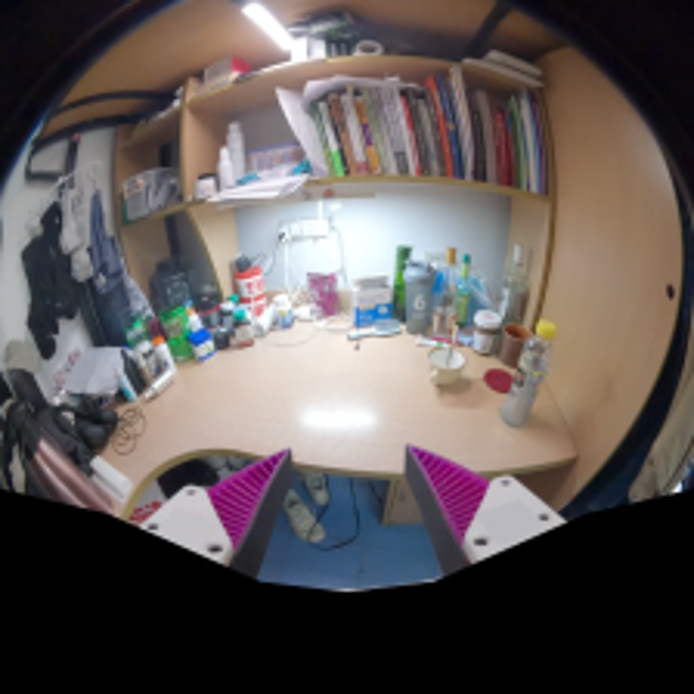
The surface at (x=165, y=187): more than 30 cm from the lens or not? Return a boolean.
true
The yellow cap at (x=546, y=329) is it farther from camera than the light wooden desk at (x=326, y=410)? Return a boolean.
false
